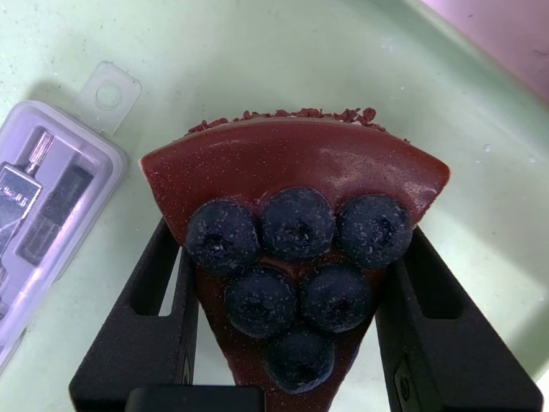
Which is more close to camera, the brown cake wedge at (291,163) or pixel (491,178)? The brown cake wedge at (291,163)
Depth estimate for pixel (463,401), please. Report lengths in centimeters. About 7.1 centimeters
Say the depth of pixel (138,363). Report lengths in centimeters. About 7.4 centimeters
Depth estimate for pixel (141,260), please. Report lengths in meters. About 0.100 meters
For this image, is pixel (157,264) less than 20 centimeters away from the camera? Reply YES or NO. YES
